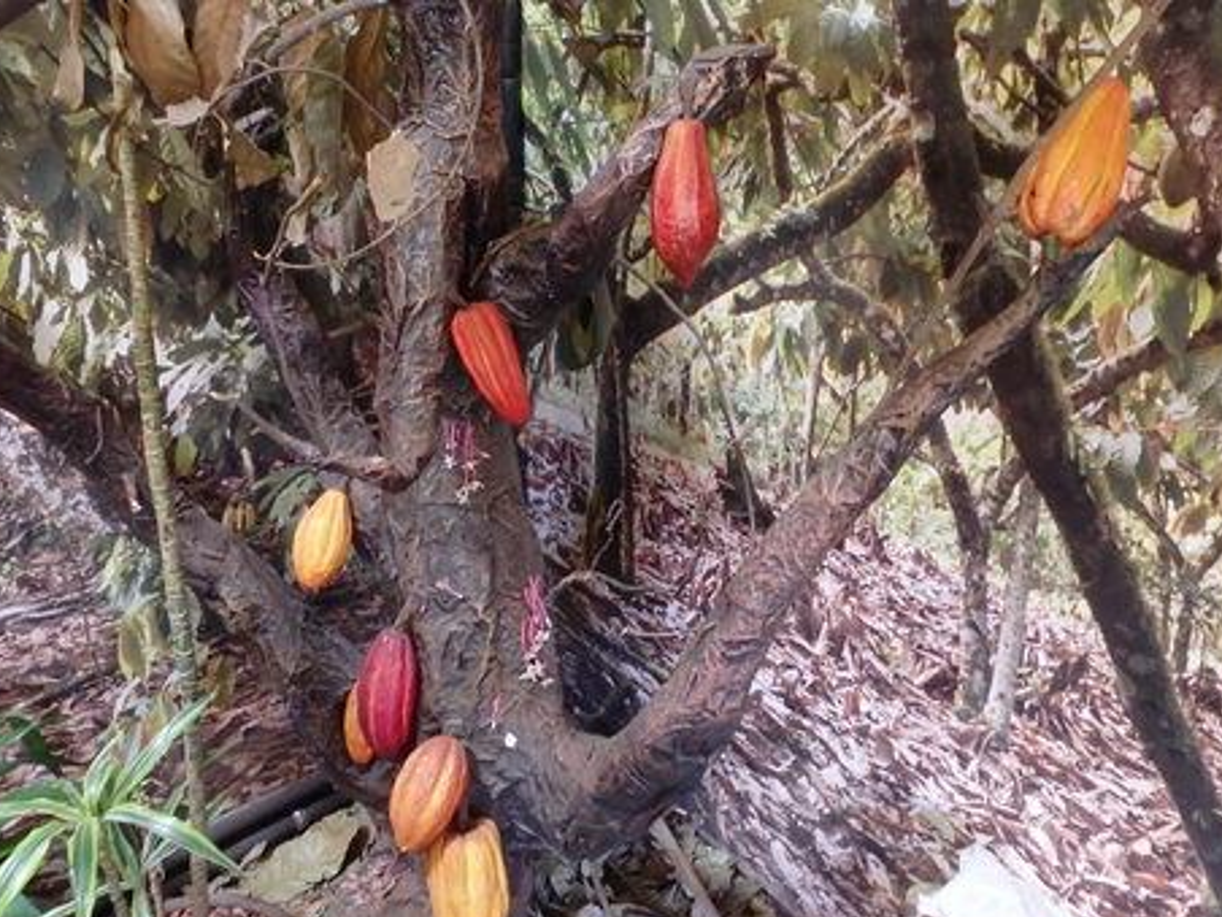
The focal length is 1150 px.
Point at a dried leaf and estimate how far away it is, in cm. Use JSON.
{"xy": [314, 104], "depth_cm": 133.4}
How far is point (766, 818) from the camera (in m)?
1.700
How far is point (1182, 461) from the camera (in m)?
1.273
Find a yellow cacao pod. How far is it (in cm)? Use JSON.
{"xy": [1080, 169], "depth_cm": 109.2}
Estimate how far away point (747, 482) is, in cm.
160.0
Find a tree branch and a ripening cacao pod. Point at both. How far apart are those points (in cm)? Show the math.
Tree branch: at (779, 585), depth ≈ 120.2 cm
Ripening cacao pod: at (685, 201), depth ≈ 117.6 cm
Offset in the image plane ≈ 40.6 cm
Depth offset = 120.2 - 117.6 = 2.6 cm
Straight-line distance = √(offset in the image plane² + depth offset²) = √(40.6² + 2.6²) = 40.7 cm
